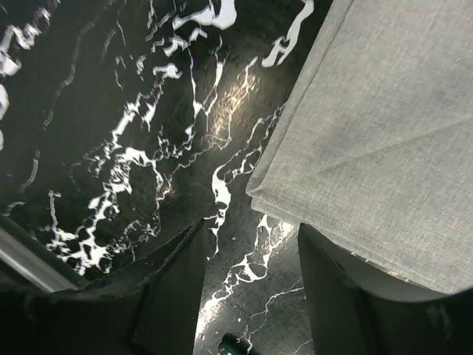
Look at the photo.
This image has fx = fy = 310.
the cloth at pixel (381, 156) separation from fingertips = 12.9cm
